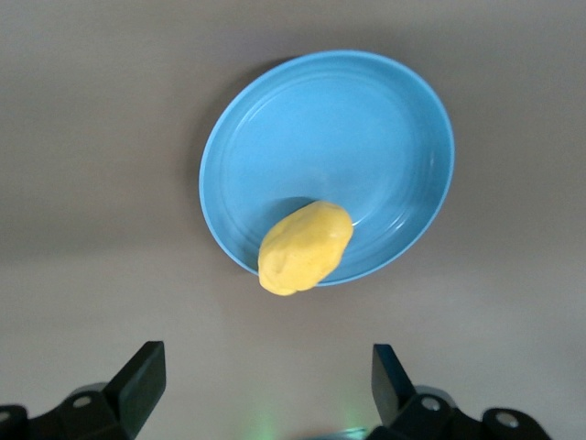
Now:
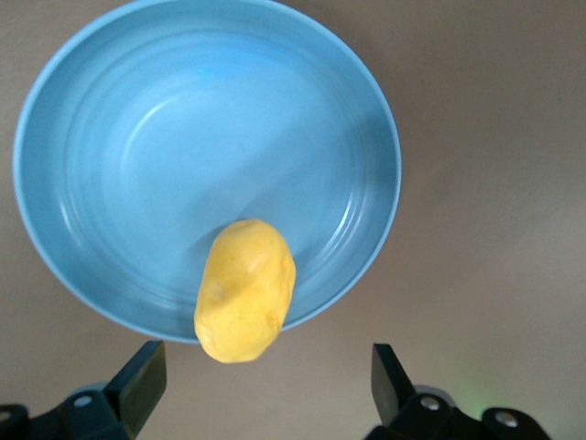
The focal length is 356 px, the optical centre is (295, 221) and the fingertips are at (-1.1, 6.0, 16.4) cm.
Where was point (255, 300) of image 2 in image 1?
[325, 256]
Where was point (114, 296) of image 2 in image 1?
[212, 206]
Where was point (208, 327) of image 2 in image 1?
[283, 259]
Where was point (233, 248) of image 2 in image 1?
[331, 218]
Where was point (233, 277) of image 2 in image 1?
[322, 235]
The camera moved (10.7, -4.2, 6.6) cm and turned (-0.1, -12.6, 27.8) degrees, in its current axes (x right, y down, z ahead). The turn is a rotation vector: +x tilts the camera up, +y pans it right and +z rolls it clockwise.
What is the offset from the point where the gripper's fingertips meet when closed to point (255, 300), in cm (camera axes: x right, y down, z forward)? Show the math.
Match in image 1: (325, 256)
Lens distortion: small
Without the rotation = (325, 256) rotated by (0.1, 12.6, -27.8) degrees = (417, 219)
Parallax in x = 417 - 255 = 162 px
Pixels from centre = 417 - 295 = 122 px
Depth = (focal length * move right - pixels from centre * move ahead) / parallax = (356 * 10.7 - 122 * 6.6) / 162 = (3809.2 - 805.2) / 162 = 3004 / 162 = 18.5 cm
Right of the camera = (x - centre x) * depth / focal length = (255 - 295) * 18.5 / 356 = -2.1 cm
Down from the camera = (y - centre y) * depth / focal length = (300 - 221) * 18.5 / 356 = 4.1 cm
From the fingertips = (right, down, depth) - fingertips = (-2.1, 4.1, 18.5) - (-1.1, 6.0, 16.4) = (-1.0, -1.9, 2.1) cm
Is that point where the fingertips would close? no
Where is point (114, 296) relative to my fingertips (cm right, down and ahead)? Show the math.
Match in image 1: (212, 206)
Lens distortion: small
Without the rotation = (212, 206) rotated by (0.1, 12.6, -27.8) degrees = (291, 227)
Parallax in x = 291 - 114 = 177 px
Pixels from centre = 291 - 295 = -4 px
Depth = (focal length * move right - pixels from centre * move ahead) / parallax = (356 * 10.7 - (-4) * 6.6) / 177 = (3809.2 - (-26.4)) / 177 = 3835.6 / 177 = 21.7 cm
Right of the camera = (x - centre x) * depth / focal length = (114 - 295) * 21.7 / 356 = -11.0 cm
Down from the camera = (y - centre y) * depth / focal length = (296 - 221) * 21.7 / 356 = 4.6 cm
From the fingertips = (right, down, depth) - fingertips = (-11.0, 4.6, 21.7) - (-1.1, 6.0, 16.4) = (-9.9, -1.4, 5.3) cm
Is that point where the fingertips would close? no
